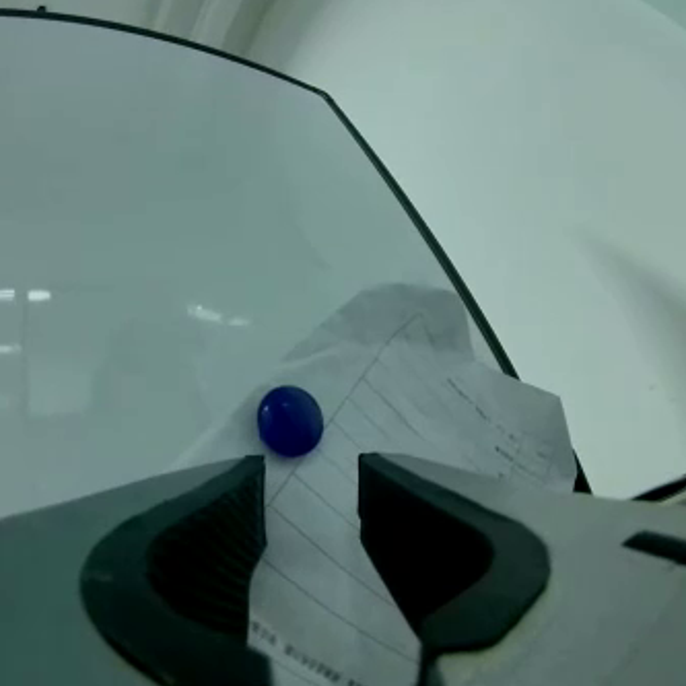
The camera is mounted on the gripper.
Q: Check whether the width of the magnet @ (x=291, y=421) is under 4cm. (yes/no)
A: yes
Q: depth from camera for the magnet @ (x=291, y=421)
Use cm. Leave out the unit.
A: 12
